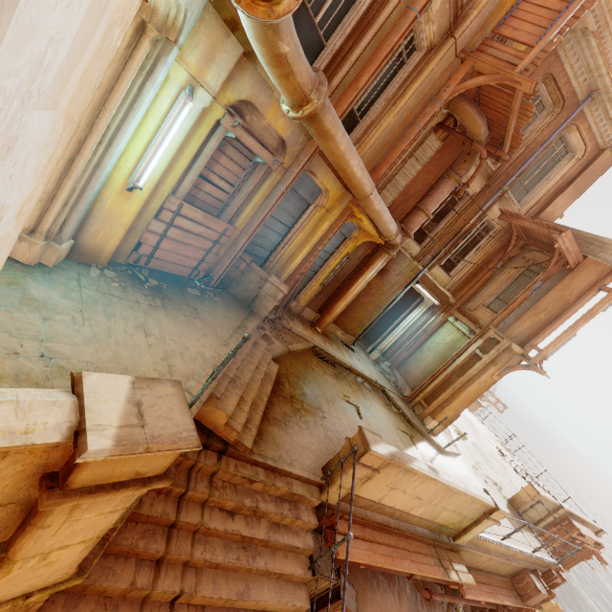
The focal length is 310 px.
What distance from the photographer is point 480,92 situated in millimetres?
8539

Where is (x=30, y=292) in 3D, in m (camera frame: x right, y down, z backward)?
(-3.29, -0.17, -3.65)

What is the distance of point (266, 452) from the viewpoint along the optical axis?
17.2ft

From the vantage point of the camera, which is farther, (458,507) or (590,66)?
(590,66)

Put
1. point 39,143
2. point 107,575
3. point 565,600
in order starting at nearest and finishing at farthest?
point 39,143, point 107,575, point 565,600

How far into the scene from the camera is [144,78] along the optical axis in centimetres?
354

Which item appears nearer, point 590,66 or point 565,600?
point 590,66

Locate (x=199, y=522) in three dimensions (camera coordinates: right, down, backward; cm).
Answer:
(-144, 293, -413)

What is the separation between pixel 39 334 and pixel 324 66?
627 cm

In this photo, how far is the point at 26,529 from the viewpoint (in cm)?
187

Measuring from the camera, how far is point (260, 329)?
873 centimetres

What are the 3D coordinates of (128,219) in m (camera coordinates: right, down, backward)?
(-2.75, -1.34, -4.74)

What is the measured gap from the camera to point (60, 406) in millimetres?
1694

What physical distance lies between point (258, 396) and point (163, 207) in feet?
12.9

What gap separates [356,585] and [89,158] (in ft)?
30.0

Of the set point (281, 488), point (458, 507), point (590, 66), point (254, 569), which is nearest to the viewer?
point (254, 569)

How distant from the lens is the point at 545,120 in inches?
434

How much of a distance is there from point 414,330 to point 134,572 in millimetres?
12694

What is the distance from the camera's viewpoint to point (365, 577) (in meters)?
6.94

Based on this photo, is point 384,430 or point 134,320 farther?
point 384,430

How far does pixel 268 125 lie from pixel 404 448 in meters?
9.39

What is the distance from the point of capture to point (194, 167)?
520cm

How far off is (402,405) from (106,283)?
1098 cm
